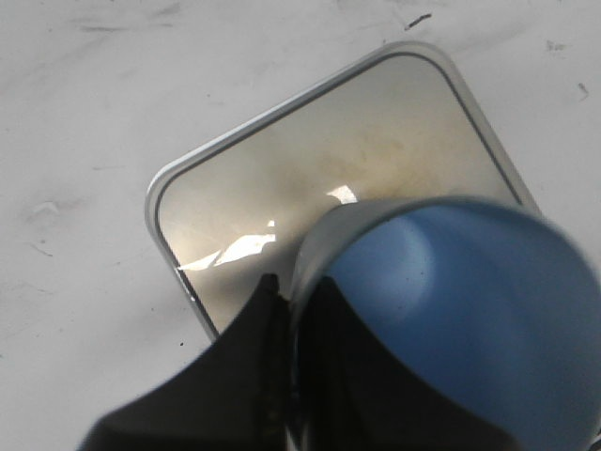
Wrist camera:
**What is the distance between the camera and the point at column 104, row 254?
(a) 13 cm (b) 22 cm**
b

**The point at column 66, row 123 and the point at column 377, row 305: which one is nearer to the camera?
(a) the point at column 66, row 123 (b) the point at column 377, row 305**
b

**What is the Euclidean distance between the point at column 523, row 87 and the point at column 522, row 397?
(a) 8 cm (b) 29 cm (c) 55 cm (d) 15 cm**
d

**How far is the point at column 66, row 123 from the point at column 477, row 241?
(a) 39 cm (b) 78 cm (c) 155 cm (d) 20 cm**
d

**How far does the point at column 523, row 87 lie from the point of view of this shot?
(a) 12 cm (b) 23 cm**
b

